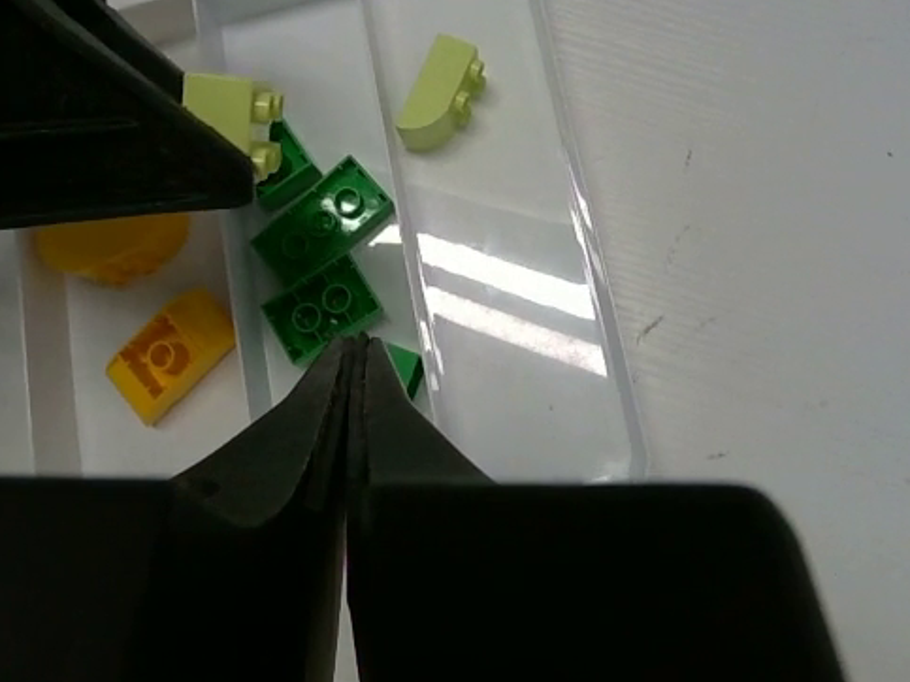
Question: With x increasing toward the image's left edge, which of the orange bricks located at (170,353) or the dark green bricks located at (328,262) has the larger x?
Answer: The orange bricks

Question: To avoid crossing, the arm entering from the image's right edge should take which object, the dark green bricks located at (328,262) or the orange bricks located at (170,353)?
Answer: The dark green bricks

